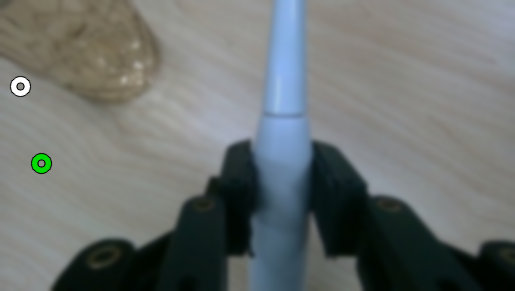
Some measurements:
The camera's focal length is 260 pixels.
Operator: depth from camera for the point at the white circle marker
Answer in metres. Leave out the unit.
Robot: 0.205
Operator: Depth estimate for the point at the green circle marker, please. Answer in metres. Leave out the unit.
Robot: 0.193
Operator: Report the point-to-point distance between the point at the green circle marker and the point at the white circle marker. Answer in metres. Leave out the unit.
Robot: 0.066
